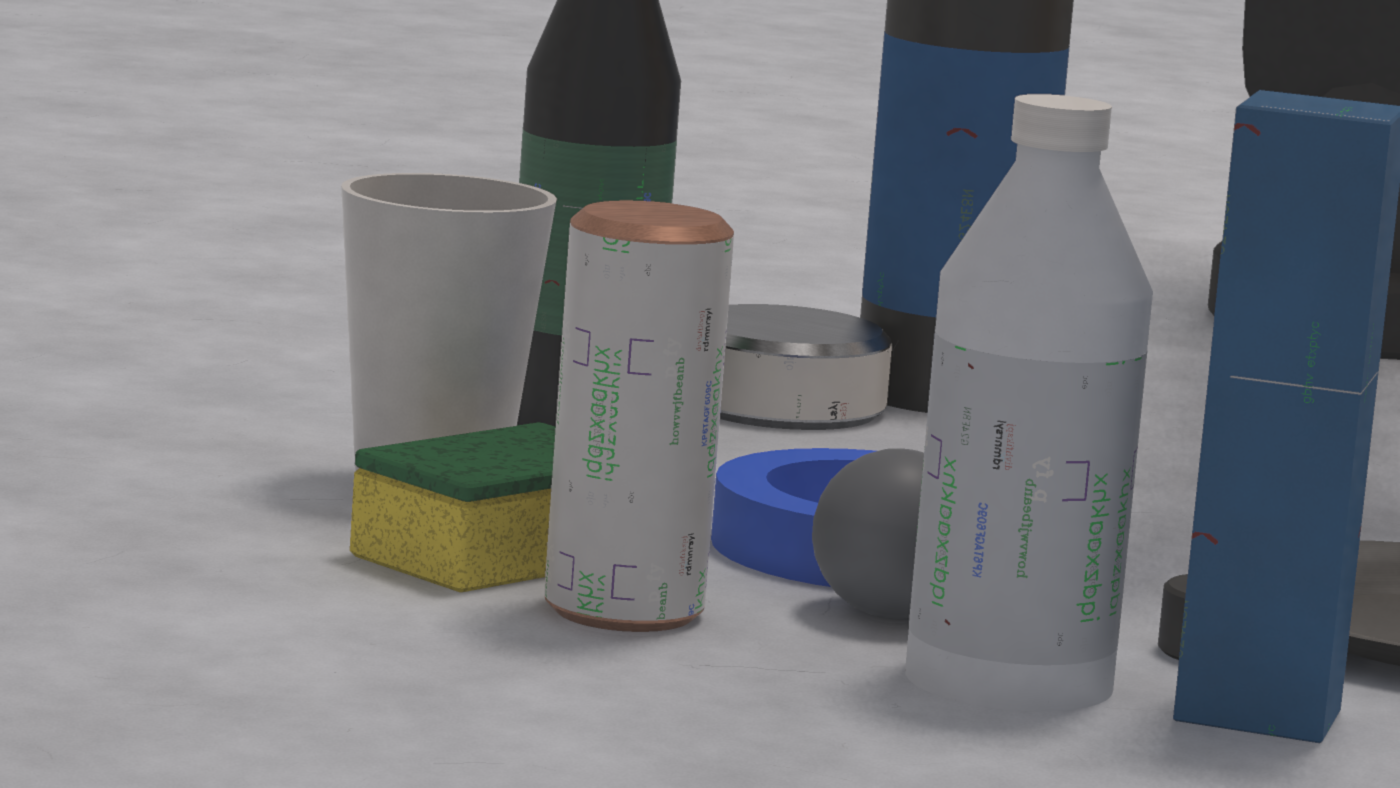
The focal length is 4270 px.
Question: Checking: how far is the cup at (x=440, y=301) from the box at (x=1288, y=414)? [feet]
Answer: 1.1 feet.

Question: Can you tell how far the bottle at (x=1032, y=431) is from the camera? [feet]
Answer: 4.3 feet.

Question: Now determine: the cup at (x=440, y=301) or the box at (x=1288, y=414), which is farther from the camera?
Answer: The cup.

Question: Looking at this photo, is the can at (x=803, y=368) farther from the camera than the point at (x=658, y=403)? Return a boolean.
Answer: True

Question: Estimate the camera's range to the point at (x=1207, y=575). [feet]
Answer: 4.3 feet.

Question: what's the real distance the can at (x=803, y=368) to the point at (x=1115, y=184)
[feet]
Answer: 2.3 feet.

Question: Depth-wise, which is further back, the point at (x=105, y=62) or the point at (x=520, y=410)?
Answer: The point at (x=105, y=62).

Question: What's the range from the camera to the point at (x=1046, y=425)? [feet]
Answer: 4.3 feet.

